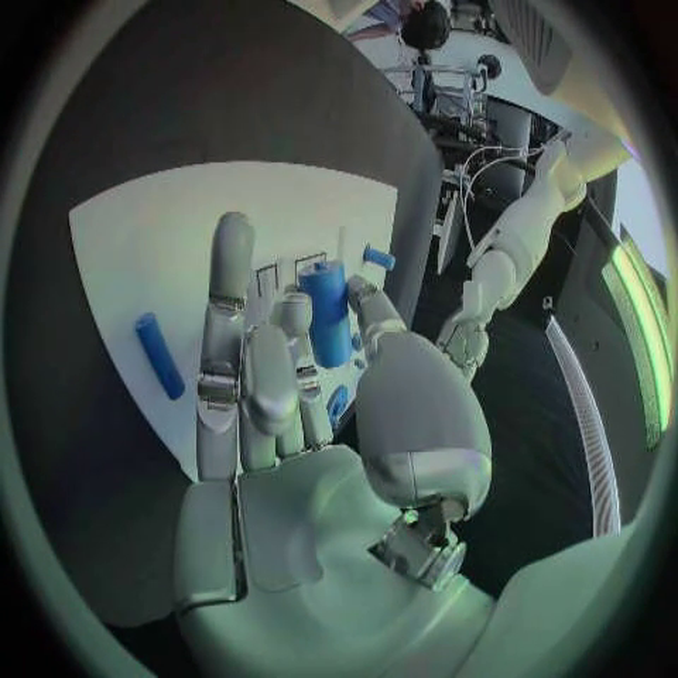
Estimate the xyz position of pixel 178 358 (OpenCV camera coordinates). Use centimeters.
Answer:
(-11.7, 1.2, 11.2)

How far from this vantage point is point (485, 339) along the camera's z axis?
0.942 ft

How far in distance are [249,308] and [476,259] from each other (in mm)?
388

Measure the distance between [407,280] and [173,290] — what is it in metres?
0.51

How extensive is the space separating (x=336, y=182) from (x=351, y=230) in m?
0.06

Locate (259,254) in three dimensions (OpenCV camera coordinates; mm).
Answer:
(-62, -54, 141)

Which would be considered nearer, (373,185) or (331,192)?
(331,192)

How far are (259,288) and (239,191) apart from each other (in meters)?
0.06

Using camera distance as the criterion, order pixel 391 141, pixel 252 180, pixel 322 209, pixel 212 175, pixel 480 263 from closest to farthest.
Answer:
pixel 212 175, pixel 252 180, pixel 322 209, pixel 391 141, pixel 480 263

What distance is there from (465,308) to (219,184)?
1.253 feet

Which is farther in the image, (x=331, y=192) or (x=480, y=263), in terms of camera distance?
(x=480, y=263)

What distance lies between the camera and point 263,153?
0.11 m

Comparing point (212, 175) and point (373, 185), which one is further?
point (373, 185)

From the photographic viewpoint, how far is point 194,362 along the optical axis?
124mm

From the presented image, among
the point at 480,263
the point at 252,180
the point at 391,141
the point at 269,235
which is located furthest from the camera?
the point at 480,263

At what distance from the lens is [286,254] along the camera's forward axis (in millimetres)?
162

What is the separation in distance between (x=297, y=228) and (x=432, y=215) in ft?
1.82

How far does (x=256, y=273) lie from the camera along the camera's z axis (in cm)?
14.5

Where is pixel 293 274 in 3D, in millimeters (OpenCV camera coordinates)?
(-36, -44, 158)

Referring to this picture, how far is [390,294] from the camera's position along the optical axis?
0.41 metres

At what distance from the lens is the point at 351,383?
398mm

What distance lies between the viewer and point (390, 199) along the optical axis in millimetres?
277

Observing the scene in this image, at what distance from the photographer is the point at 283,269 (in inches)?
5.94
